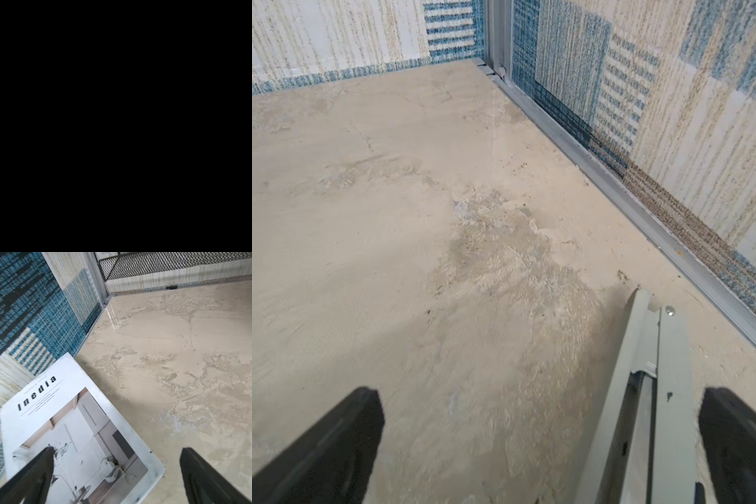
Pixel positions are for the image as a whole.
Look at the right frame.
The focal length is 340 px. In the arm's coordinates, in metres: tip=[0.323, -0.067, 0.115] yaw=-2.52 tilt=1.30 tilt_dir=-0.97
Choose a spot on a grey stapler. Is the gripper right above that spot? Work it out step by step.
Grey stapler: pixel (652, 388)
Spot straight below the gripper: (529, 497)
Offset right in the picture ≈ 0.064 m
Offset up in the picture ≈ 0.044 m
Picture right, in the arm's axes = (cos(yaw), sin(yaw)) = (cos(-2.52), sin(-2.52)) = (-0.813, -0.582)
Picture up, in the arm's axes = (-sin(yaw), cos(yaw)) = (0.582, -0.813)
Move = offset right × picture right + offset up × picture up = 0.064 × (-0.813, -0.582) + 0.044 × (0.582, -0.813) = (-0.026, -0.073) m
Goal = tip + move = (0.323, -0.067) + (-0.026, -0.073) = (0.297, -0.140) m
Length of the move = √((-0.026)² + (-0.073)²) = 0.077 m
Lined up (within 0.02 m)? 0.077 ≥ 0.02, so no
